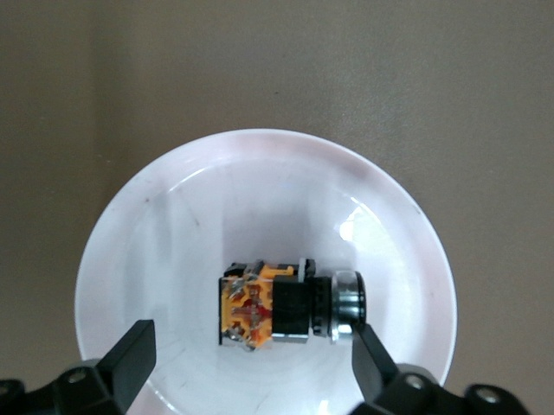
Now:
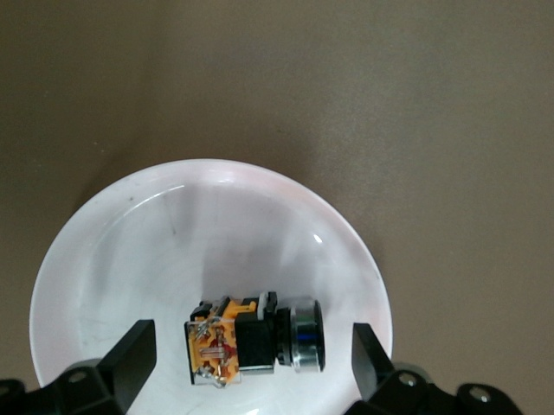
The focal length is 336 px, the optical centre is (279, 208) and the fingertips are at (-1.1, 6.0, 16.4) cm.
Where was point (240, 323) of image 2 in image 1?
[279, 283]
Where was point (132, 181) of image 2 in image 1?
[143, 180]
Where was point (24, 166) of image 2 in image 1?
[39, 196]
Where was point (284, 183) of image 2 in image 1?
[295, 141]
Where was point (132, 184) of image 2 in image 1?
[144, 183]
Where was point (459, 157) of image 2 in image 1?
[471, 69]
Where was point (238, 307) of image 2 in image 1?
[274, 270]
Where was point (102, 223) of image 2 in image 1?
[125, 231]
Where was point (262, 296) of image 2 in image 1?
[301, 262]
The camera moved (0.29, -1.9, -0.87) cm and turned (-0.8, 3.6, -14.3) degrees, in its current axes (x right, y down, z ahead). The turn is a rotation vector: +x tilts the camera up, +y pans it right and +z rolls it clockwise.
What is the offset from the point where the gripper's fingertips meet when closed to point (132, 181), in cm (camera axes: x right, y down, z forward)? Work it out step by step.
Match in image 1: (143, 180)
Lens distortion: small
Corrected for the turn = (143, 180) rotated by (0.8, -3.6, 14.3) degrees = (130, 138)
Shift in y = 138 - 181 = -43 px
Pixels from centre = 138 - 208 = -70 px
Depth = (focal length * move down - pixels from centre * move ahead) / shift = (336 * (-1.9) - (-70) * (-0.87)) / (-43) = (-638.4 - 60.9) / (-43) = -699.3 / (-43) = 16.3 cm
Right of the camera = (x - centre x) * depth / focal length = (132 - 279) * 16.3 / 336 = -7.1 cm
Down from the camera = (y - centre y) * depth / focal length = (181 - 208) * 16.3 / 336 = -1.3 cm
Offset = (right, down, depth) - fingertips = (-7.1, -1.3, 16.3) - (-1.1, 6.0, 16.4) = (-6.0, -7.3, -0.1) cm
Is that point where the fingertips would close? no
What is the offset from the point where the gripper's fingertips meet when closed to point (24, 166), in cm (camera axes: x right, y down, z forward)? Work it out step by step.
Match in image 1: (39, 196)
Lens distortion: small
Corrected for the turn = (39, 196) rotated by (0.8, -3.6, 14.3) degrees = (17, 126)
Shift in y = 126 - 166 = -40 px
Pixels from centre = 126 - 208 = -82 px
Depth = (focal length * move down - pixels from centre * move ahead) / shift = (336 * (-1.9) - (-82) * (-0.87)) / (-40) = (-638.4 - 71.34) / (-40) = -709.74 / (-40) = 17.7 cm
Right of the camera ~ -13.6 cm
Down from the camera ~ -2.3 cm
Offset = (right, down, depth) - fingertips = (-13.6, -2.3, 17.7) - (-1.1, 6.0, 16.4) = (-12.5, -8.3, 1.3) cm
Is that point where the fingertips would close? no
